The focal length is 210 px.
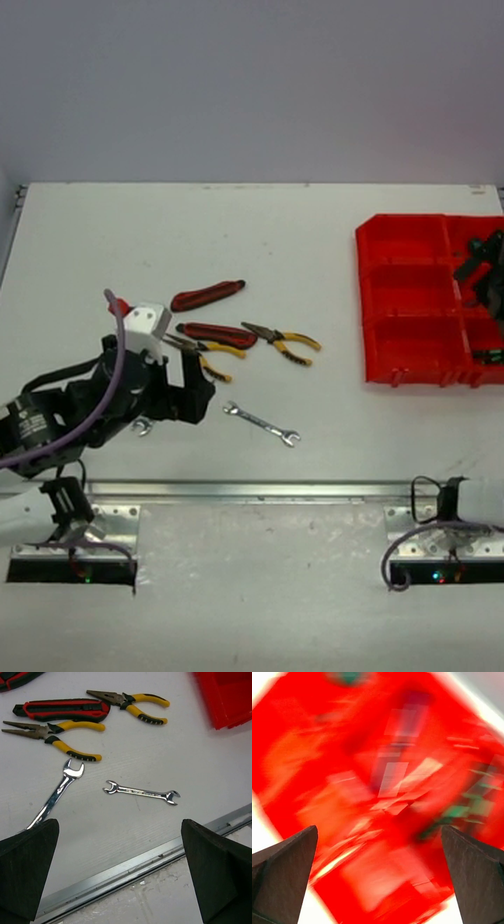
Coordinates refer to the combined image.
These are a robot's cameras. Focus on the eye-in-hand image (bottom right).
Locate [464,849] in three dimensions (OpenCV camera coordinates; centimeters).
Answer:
(4.6, 2.7, 10.8)

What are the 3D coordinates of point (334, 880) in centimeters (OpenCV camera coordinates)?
(-6.9, 13.0, 32.4)

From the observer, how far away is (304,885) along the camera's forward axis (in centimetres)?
12.5

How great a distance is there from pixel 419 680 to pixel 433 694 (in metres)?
0.04

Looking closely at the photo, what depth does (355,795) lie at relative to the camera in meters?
0.26

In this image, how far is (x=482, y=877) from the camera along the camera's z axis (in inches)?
3.51

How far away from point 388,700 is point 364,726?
0.147 ft

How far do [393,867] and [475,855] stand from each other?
0.23 m

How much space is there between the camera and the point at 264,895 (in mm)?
83

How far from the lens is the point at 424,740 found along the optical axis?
0.31m

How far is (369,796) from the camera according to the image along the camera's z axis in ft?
0.82

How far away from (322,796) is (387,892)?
182 millimetres

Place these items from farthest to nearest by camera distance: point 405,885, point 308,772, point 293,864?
point 405,885, point 308,772, point 293,864

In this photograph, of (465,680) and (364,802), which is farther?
(465,680)

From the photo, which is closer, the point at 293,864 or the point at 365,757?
the point at 293,864

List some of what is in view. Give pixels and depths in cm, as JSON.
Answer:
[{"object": "green handle", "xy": [457, 811], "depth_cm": 28.9}, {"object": "blurred tray", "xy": [368, 803], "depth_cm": 25.3}]

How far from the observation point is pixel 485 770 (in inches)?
11.13

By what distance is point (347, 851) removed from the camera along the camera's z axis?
256 millimetres
